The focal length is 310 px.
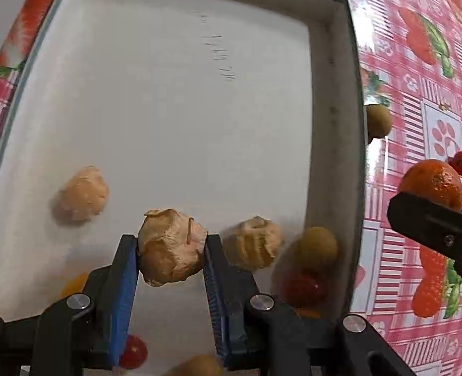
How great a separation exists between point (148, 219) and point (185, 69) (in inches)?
4.76

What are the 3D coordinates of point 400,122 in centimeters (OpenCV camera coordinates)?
(15.3, -5.3, 23.7)

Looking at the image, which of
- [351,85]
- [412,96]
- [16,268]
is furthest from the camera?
[412,96]

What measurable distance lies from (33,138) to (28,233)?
0.200 feet

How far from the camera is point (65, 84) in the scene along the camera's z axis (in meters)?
0.174

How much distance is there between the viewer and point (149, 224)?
0.375 ft

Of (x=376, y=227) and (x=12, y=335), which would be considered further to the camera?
(x=376, y=227)

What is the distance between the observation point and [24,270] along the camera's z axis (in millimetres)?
153

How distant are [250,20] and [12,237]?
23.0cm

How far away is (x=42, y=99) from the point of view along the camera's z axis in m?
0.166

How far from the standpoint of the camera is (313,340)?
74mm

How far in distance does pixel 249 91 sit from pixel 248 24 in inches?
2.34

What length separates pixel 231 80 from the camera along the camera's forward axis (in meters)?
0.201

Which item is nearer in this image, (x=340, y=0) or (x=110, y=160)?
(x=110, y=160)

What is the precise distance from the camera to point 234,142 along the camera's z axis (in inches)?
7.67

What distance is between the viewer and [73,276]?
16.0cm

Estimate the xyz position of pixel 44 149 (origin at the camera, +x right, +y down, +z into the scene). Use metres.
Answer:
(-0.117, -0.023, 0.166)
